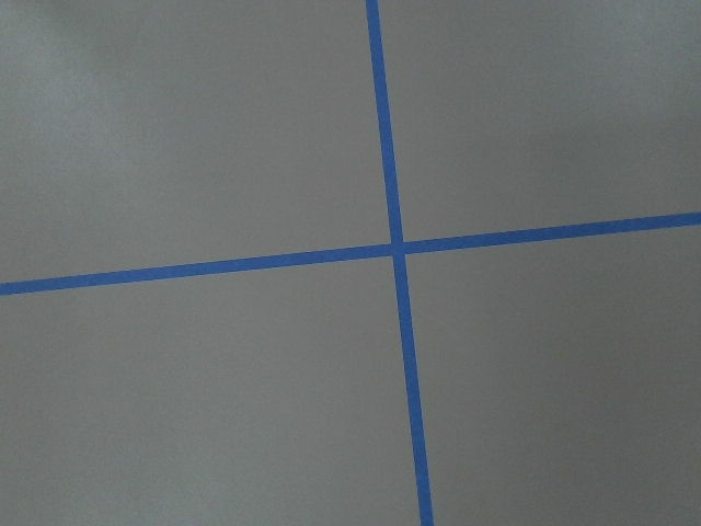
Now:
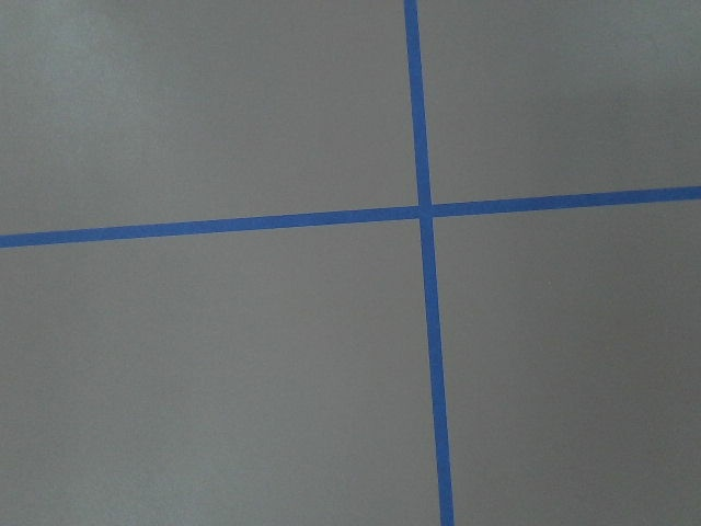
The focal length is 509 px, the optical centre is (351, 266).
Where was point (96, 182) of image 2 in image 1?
[84, 230]
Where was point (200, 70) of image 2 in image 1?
[181, 122]
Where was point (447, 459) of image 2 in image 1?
[427, 487]
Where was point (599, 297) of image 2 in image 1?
[566, 325]
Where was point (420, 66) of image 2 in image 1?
[388, 112]
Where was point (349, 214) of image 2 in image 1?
[326, 253]
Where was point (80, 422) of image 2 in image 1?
[71, 462]
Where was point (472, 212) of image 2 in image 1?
[442, 248]
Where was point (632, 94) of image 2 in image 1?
[589, 133]
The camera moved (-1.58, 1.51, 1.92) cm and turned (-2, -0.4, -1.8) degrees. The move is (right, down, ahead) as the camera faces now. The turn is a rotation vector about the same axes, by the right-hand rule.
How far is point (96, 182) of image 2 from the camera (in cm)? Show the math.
Same point in image 1: (84, 230)
Lens distortion: small
Without the rotation = (84, 230) rotated by (2, 0.4, 1.8) degrees = (89, 204)
Disparity in y = 204 - 182 = 22 px
Pixels from centre = 204 - 266 = -62 px
Depth = (focal length * move down - pixels from centre * move ahead) / disparity = (509 * 1.51 - (-62) * 1.92) / 22 = (768.59 - (-119.04)) / 22 = 887.63 / 22 = 40.3 cm
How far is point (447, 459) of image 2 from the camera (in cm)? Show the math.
Same point in image 1: (427, 487)
Lens distortion: small
Without the rotation = (427, 487) rotated by (2, 0.4, 1.8) degrees = (423, 469)
Disparity in x = 423 - 447 = -24 px
Pixels from centre = 423 - 351 = 72 px
Depth = (focal length * move right - pixels from centre * move ahead) / disparity = (509 * (-1.58) - 72 * 1.92) / (-24) = (-804.22 - 138.24) / (-24) = -942.46 / (-24) = 39.3 cm
